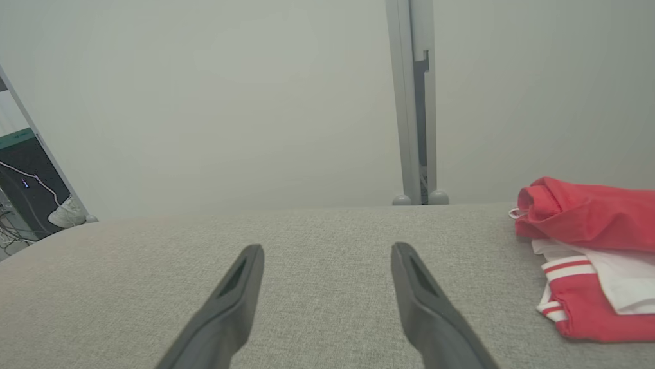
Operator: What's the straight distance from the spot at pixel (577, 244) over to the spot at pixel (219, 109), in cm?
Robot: ~64.0 cm.
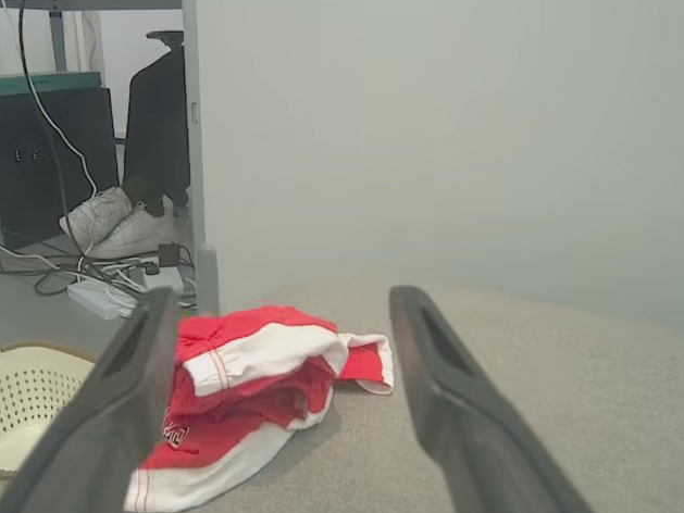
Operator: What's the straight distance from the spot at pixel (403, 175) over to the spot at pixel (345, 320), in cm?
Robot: ~39.7 cm.
